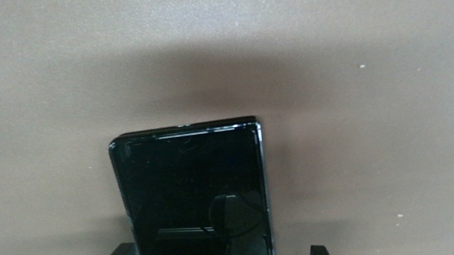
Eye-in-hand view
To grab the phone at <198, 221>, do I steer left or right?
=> left
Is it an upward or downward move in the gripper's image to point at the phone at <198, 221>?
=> up
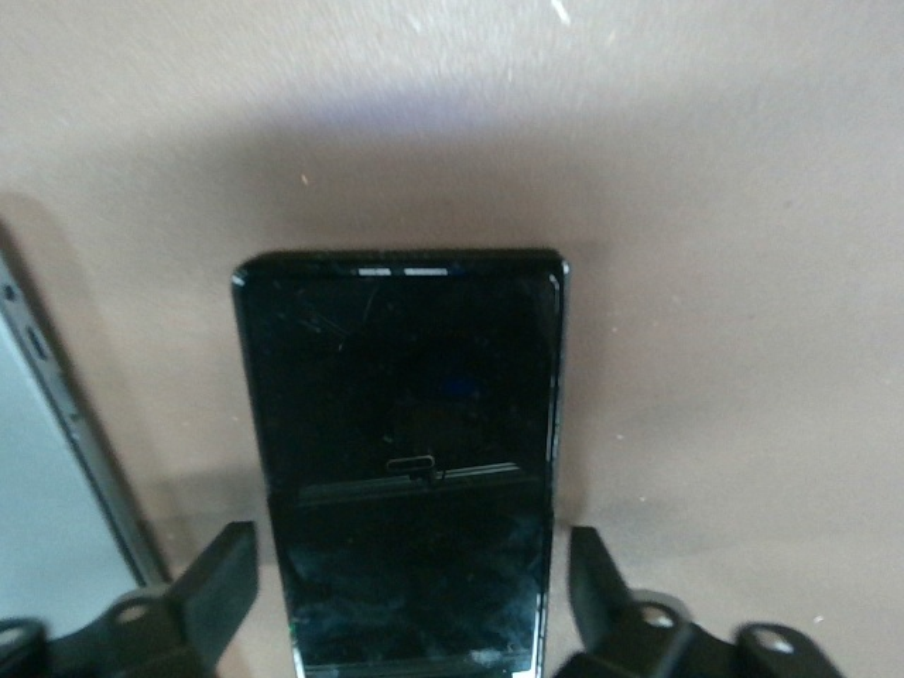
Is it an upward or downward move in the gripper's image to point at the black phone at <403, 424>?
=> up
